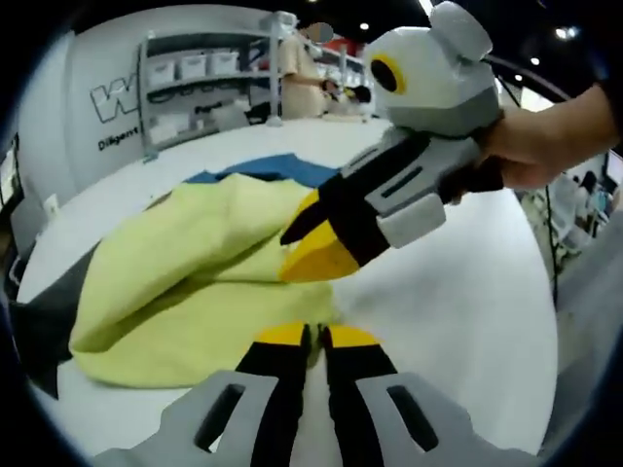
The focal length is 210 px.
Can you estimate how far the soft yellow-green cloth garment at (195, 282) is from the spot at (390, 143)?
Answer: Looks like 7.3 inches.
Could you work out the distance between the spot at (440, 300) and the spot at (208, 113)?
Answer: My estimate is 115.5 inches.
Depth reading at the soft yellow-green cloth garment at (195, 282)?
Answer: 5.7 inches.
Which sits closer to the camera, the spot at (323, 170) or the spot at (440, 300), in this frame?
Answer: The spot at (440, 300) is nearer the lens.
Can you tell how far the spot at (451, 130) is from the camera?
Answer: Estimated at 3.2 inches.
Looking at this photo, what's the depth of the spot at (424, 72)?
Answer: Looks like 2.6 inches.
